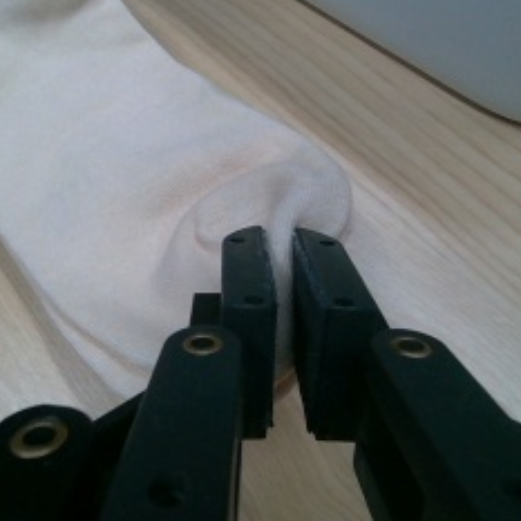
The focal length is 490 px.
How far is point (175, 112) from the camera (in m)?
0.15
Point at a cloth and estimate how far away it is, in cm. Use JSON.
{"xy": [115, 164], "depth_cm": 14.6}
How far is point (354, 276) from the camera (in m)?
0.08
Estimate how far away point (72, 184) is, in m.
0.15
